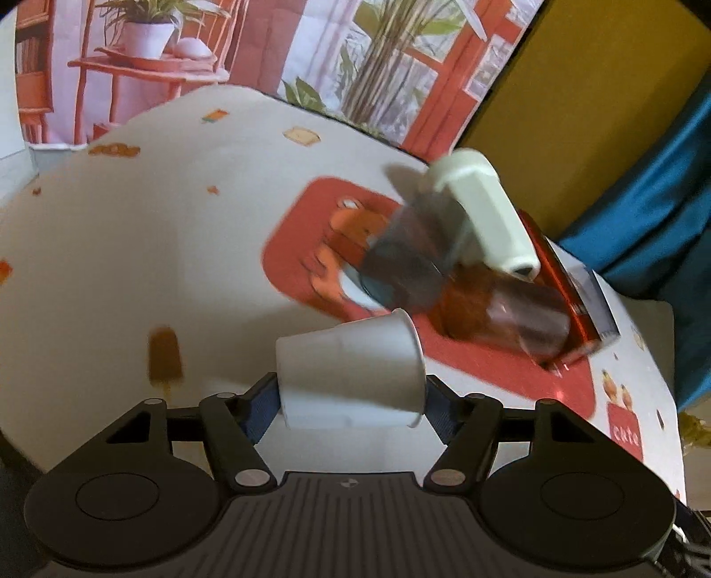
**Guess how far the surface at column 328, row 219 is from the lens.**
About 29.3 cm.

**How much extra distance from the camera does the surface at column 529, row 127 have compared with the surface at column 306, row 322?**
26.4 cm.

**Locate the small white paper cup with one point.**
column 351, row 369

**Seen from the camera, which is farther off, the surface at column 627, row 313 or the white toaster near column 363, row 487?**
There isn't a white toaster in this view.

